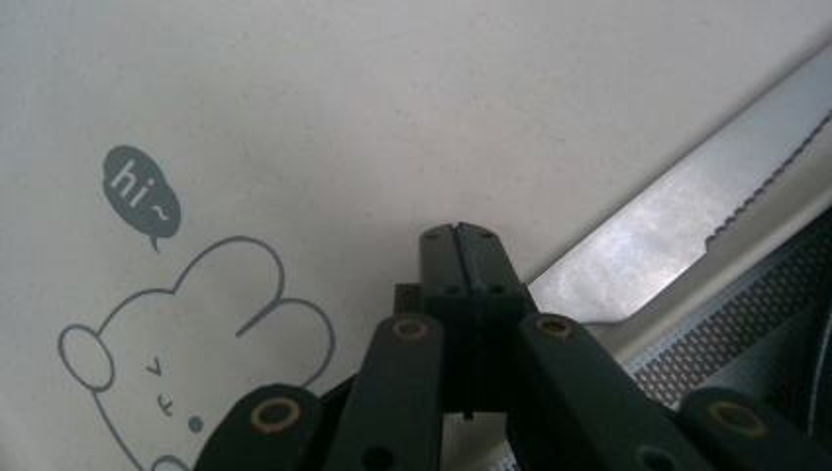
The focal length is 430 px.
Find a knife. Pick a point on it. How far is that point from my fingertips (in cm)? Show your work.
Where the fingertips would meet: pixel (449, 259), depth ≈ 11.2 cm
Knife: pixel (646, 246), depth ≈ 10.8 cm
Forward = object depth - fingertip depth = 10.8 - 11.2 = -0.4 cm
Right of the fingertips ≈ 5.0 cm
Down from the fingertips ≈ -0.4 cm
Total distance = √(forward² + right² + down²) = √((-0.4)² + 5.0² + (-0.4)²) = 5.0 cm
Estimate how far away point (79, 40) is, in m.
0.13
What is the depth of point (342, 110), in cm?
11.9
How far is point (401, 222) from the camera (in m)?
0.12
